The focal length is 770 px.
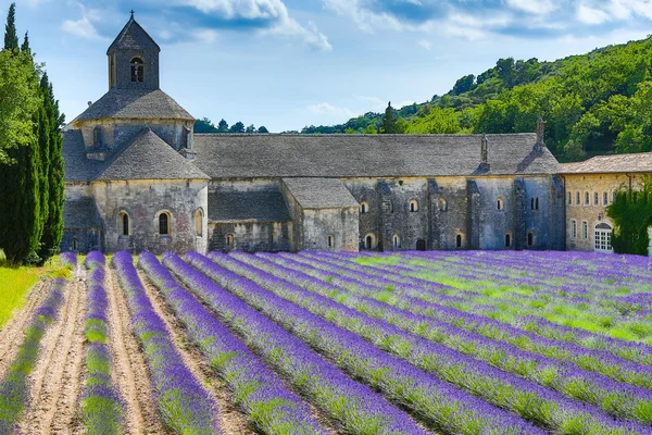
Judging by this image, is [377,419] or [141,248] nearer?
[377,419]

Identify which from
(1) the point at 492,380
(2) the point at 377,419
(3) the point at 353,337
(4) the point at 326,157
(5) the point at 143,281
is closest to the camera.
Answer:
(2) the point at 377,419

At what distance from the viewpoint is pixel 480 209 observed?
49.8 m

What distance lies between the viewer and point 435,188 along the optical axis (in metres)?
48.6

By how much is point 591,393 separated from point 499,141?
43965 mm

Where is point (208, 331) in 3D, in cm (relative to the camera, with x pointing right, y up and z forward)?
(-273, -263, 1777)

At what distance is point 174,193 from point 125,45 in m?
11.3

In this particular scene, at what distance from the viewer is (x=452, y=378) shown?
13.4m

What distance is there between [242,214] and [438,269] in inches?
609

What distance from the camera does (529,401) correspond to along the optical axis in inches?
452

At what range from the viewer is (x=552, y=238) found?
167 ft

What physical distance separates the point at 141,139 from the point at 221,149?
20.4 ft

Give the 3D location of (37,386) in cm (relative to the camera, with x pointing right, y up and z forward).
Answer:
(-521, -305, 1386)

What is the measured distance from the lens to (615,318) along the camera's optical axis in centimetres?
1911

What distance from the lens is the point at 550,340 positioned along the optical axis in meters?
15.8

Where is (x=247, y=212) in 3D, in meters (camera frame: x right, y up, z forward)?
(-4.55, 0.28, 44.31)

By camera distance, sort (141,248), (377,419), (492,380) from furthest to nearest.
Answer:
(141,248) > (492,380) > (377,419)

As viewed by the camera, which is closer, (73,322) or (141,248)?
(73,322)

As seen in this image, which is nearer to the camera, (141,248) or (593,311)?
(593,311)

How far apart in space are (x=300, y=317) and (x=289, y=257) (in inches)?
749

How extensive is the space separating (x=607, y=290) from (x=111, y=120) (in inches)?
1171

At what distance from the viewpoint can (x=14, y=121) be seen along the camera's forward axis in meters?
27.0

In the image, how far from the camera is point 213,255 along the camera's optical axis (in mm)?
39594
